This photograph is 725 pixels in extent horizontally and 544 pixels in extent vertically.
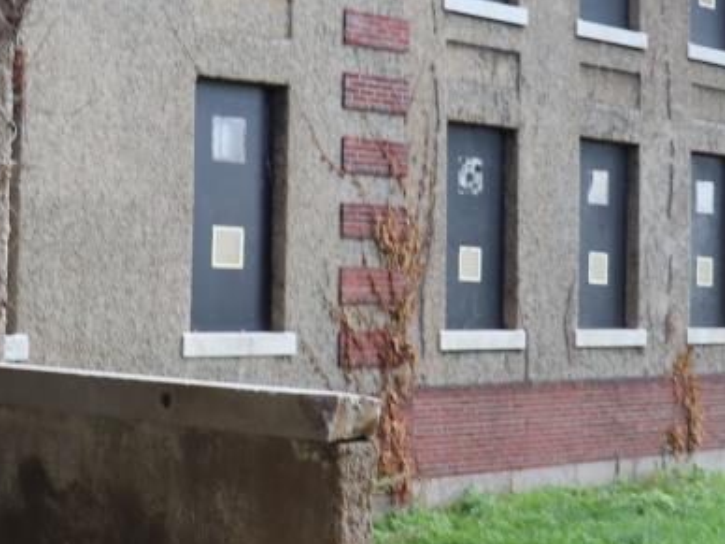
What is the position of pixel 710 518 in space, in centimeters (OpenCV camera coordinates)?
(310, 219, 1487)

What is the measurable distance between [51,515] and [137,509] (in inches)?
18.2

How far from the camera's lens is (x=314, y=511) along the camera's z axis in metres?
4.36

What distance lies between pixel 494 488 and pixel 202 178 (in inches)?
183

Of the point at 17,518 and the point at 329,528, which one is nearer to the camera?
the point at 329,528

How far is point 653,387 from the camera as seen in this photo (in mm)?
18082

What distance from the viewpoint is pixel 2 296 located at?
6.28 m

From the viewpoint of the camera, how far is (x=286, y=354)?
13.7 m

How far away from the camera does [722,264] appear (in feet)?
63.4

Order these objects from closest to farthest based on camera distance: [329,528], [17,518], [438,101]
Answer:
1. [329,528]
2. [17,518]
3. [438,101]

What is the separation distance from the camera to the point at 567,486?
16.7m

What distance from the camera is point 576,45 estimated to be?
16.9 meters

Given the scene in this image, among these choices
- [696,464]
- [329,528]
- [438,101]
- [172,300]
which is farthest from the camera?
[696,464]

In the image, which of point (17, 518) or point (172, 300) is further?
point (172, 300)

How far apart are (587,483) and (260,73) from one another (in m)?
6.09

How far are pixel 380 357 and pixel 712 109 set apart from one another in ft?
21.1

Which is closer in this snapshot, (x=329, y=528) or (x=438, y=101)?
(x=329, y=528)

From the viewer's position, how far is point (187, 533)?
4.75 metres

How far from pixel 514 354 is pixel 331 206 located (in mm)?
3055

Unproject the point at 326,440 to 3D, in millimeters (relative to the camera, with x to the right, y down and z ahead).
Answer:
(-94, 434, 4338)

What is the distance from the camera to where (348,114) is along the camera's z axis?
46.8 feet

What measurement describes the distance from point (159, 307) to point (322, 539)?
8.45m

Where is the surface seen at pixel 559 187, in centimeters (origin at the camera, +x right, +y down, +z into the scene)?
(200, -85, 1681)
